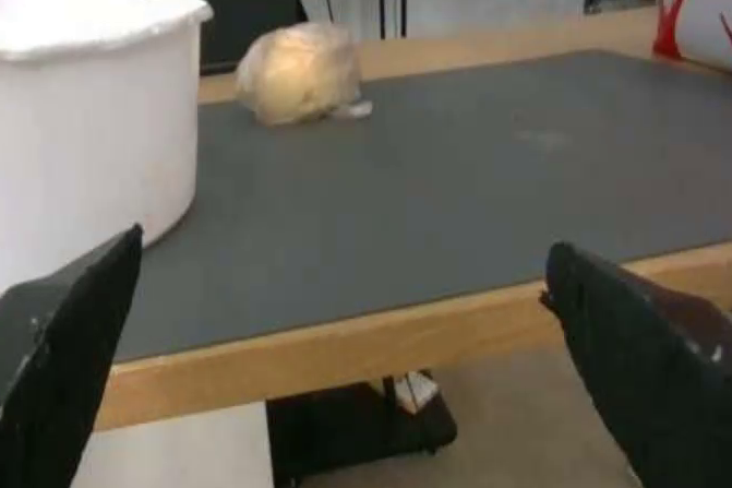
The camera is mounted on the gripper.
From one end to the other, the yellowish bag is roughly 118 millimeters.
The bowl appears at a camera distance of 243 millimeters.
